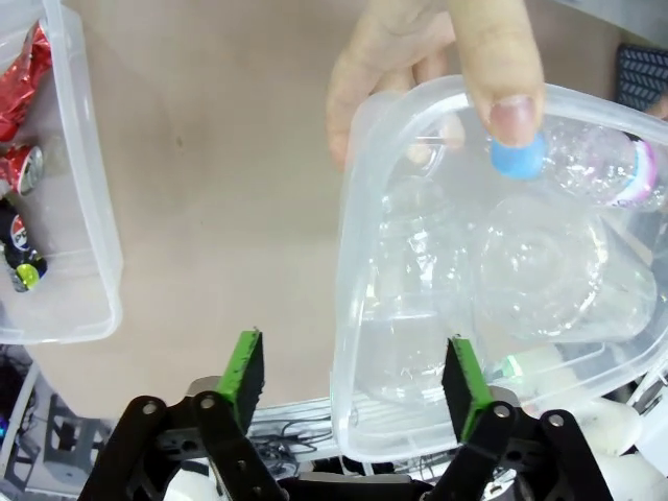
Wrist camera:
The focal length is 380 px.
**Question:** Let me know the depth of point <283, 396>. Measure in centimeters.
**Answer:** 57.3

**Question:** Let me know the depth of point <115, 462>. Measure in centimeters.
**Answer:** 7.3

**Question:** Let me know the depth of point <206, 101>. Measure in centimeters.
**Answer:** 32.9

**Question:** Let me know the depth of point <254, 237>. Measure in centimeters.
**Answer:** 41.7

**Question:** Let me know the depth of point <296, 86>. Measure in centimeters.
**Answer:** 33.9

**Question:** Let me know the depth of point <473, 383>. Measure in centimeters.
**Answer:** 11.0

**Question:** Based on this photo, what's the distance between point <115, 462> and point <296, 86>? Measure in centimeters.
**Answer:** 34.2

